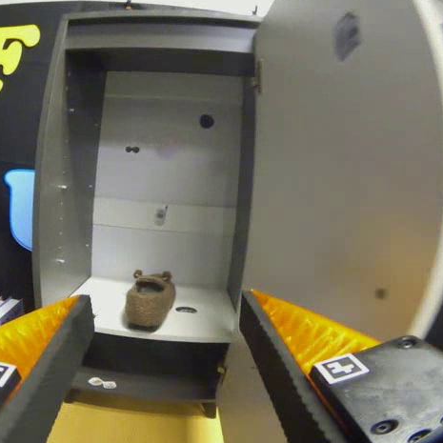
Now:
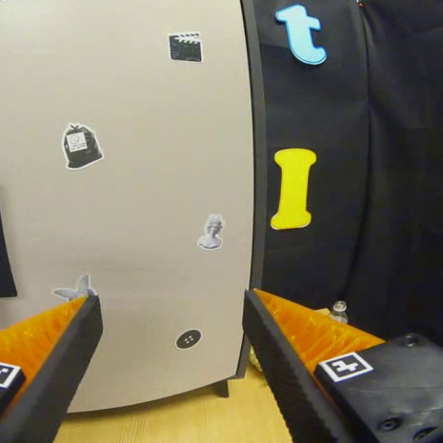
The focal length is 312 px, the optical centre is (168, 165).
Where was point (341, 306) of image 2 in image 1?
hidden
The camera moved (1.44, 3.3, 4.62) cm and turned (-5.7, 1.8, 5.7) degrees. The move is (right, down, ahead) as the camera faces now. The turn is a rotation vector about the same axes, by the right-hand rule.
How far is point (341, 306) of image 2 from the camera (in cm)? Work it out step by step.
In image 1: hidden, so can't triangulate
Depth ~ 60.5 cm
